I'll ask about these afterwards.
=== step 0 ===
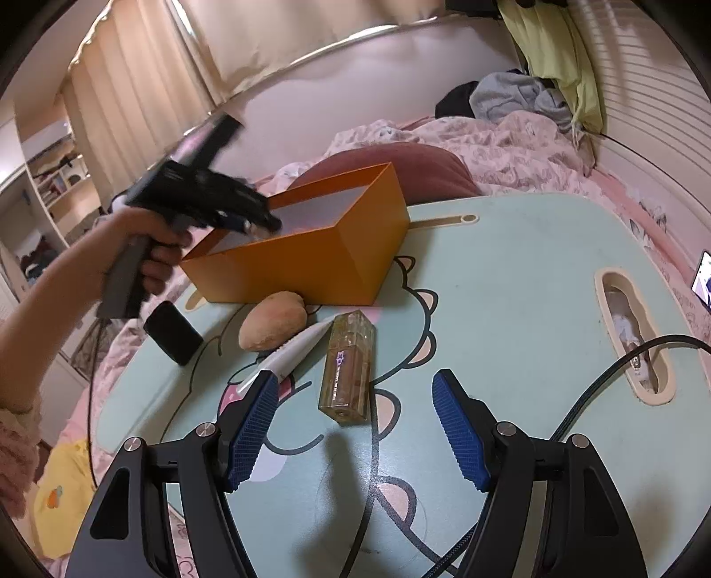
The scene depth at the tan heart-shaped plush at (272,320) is 0.18 meters.
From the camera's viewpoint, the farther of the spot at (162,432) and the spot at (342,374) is the spot at (162,432).
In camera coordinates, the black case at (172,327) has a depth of 0.22 meters.
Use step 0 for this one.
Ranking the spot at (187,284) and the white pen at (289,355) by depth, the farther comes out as the spot at (187,284).
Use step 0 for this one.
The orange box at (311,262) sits 0.19 meters from the camera.
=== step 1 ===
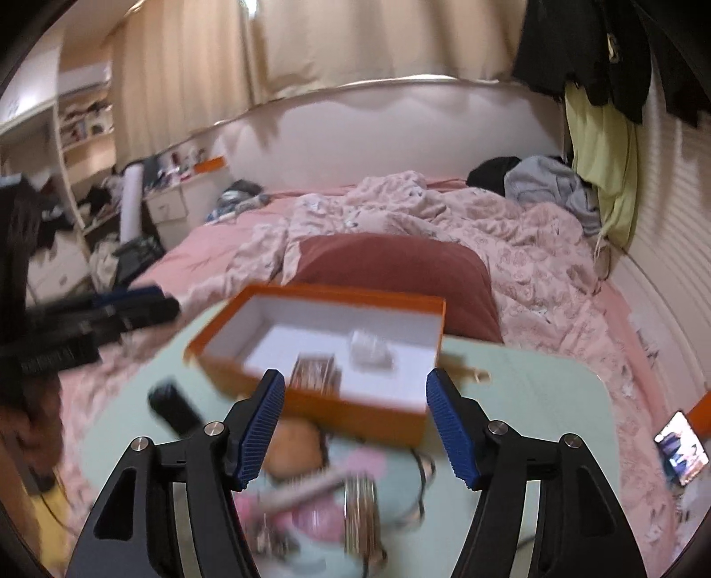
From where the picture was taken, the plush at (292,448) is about 0.18 meters away.
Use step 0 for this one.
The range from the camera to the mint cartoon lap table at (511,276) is 0.17 meters.
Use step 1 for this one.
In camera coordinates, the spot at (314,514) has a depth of 0.15 meters.
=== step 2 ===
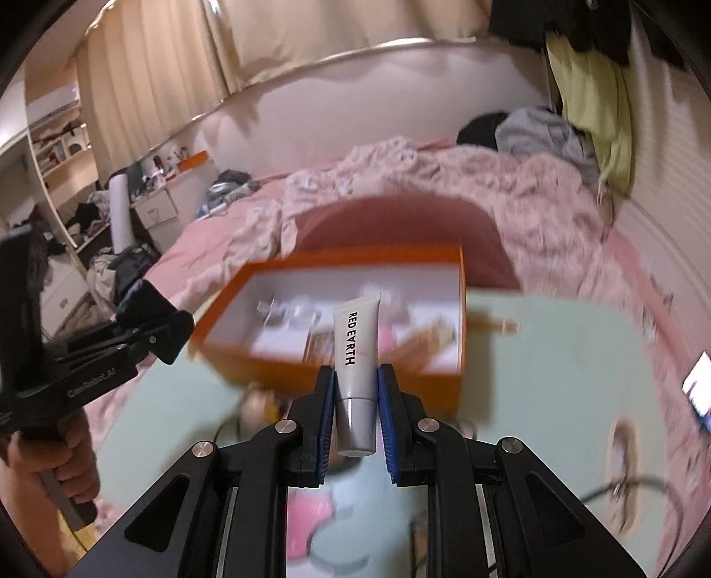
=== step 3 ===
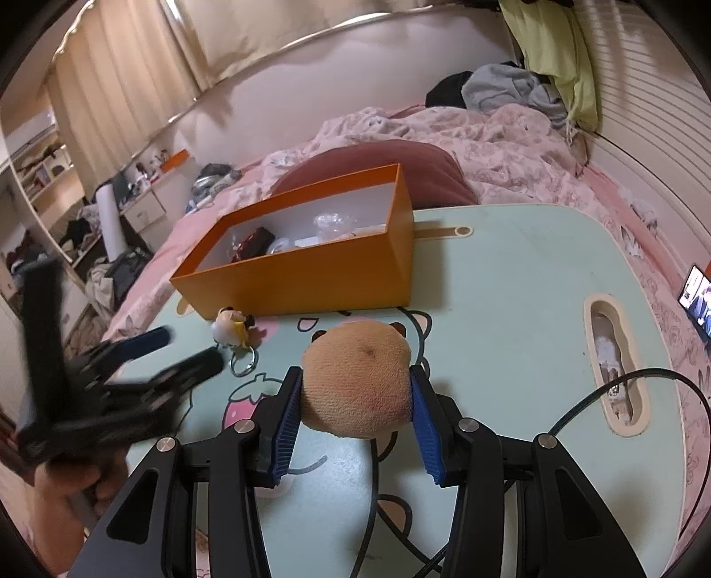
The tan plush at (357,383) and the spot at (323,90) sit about 1.38 meters from each other.
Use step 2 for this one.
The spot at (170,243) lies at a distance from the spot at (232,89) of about 0.93 meters.
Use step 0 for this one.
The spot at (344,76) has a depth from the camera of 0.96 meters.
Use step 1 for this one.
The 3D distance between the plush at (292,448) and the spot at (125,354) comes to 0.45 meters.
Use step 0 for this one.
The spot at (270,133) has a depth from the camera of 1.23 meters.
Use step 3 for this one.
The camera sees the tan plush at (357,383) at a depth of 0.10 meters.
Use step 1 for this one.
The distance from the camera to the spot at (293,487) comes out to 0.17 meters.
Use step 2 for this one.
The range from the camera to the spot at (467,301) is 0.27 meters.
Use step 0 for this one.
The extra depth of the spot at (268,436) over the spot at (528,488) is 0.10 meters.
